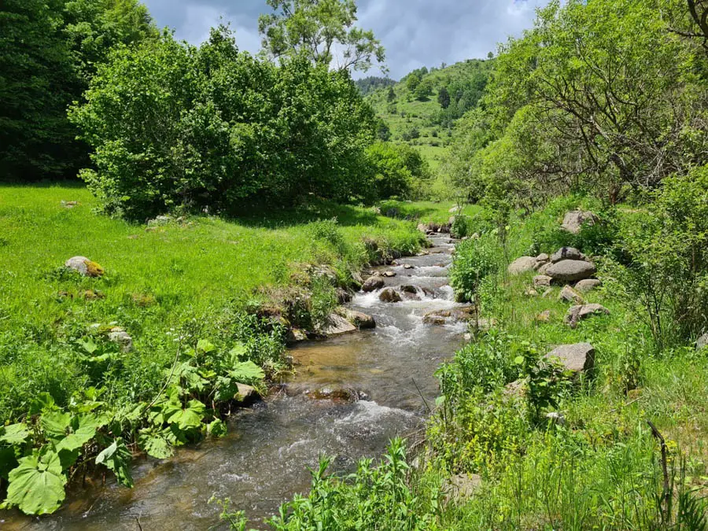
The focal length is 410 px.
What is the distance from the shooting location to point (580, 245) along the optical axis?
1394cm

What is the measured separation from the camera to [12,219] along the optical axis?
49.8 feet

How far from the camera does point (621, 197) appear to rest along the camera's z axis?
15.3 m

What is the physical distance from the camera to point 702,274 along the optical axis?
6.38 meters

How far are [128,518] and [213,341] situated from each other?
11.6 feet

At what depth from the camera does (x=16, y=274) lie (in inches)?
362

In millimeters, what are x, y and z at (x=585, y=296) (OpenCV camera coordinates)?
(6196, 842, 10875)

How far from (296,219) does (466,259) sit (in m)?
11.8

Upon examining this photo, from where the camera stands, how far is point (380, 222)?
88.6ft

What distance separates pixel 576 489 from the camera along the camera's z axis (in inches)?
135

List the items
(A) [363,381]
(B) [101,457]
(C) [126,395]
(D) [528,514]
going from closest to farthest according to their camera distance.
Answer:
(D) [528,514] < (B) [101,457] < (C) [126,395] < (A) [363,381]

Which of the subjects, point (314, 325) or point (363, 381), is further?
point (314, 325)

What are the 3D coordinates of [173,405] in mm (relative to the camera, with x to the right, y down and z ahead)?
(-2683, 2081, 6043)

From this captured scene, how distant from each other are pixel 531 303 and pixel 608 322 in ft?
8.17

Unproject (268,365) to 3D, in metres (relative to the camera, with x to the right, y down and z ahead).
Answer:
(-1.78, 2.08, 8.48)

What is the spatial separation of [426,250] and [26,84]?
27.1 meters

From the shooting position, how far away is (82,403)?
5.53 m

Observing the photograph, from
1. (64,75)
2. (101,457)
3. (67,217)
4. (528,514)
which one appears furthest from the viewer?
(64,75)

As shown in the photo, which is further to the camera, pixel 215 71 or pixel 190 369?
pixel 215 71

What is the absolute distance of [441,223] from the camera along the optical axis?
3488 cm

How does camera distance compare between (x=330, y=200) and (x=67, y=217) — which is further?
(x=330, y=200)

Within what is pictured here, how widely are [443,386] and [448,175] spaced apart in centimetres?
4702

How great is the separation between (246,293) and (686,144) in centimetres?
1231
